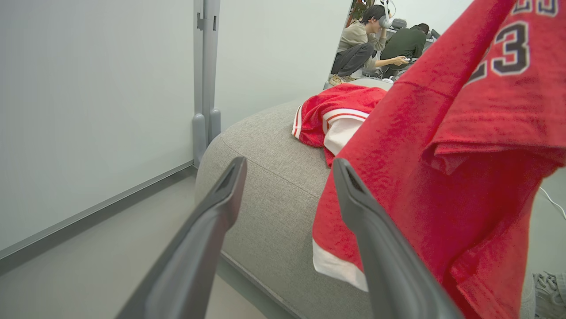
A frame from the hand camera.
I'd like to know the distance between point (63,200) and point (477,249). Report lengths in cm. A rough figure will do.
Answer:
66 cm
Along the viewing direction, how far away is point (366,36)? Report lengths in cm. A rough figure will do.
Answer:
208 cm
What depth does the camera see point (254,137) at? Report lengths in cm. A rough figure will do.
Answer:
38 cm
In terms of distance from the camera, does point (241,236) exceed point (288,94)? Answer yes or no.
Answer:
no
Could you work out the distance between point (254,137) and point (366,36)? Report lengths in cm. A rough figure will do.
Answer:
221 cm
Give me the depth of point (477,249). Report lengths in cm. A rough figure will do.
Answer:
16 cm
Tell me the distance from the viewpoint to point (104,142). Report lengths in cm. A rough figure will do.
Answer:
45 cm
